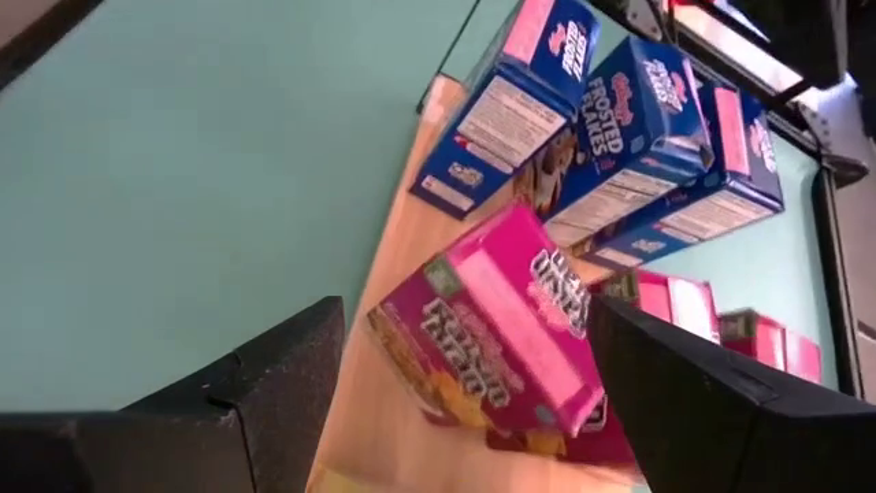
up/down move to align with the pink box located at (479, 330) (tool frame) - 2 cm down
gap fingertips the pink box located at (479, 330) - 4 cm
